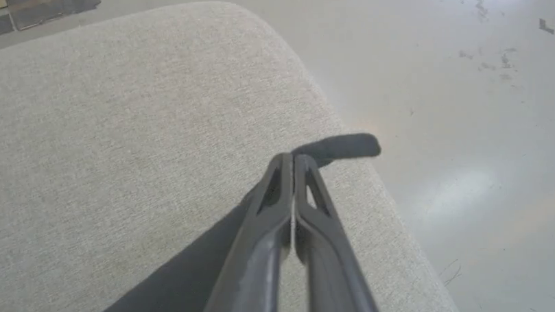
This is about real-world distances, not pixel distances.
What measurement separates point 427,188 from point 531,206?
24.9cm

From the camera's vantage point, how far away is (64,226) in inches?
9.24

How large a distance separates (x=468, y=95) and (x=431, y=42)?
17.3 centimetres

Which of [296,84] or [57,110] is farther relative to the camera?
[296,84]

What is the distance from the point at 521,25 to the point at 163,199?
1.142 m

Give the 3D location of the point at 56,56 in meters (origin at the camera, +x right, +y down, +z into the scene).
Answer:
(-0.196, -0.088, 0.290)

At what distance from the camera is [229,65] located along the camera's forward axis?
0.322 metres

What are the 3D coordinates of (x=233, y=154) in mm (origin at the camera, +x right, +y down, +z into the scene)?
(-37, -1, 286)

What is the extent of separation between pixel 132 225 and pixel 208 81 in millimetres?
141

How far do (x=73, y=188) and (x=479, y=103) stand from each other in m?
0.890

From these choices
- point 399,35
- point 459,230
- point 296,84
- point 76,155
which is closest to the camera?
point 76,155

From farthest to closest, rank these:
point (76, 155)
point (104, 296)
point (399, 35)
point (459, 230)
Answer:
point (399, 35), point (459, 230), point (76, 155), point (104, 296)

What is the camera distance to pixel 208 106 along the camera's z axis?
11.76 inches

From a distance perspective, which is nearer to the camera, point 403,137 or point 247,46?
point 247,46

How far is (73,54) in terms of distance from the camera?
0.293 meters

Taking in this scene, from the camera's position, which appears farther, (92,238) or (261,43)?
(261,43)

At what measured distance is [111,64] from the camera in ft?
0.968

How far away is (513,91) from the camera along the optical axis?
85.8cm

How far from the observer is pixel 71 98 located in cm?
27.4

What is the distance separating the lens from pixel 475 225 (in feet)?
2.347

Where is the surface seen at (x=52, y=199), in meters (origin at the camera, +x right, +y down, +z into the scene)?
(-0.159, 0.031, 0.240)

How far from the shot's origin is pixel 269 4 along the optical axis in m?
0.836

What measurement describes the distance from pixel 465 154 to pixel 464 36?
0.363 meters
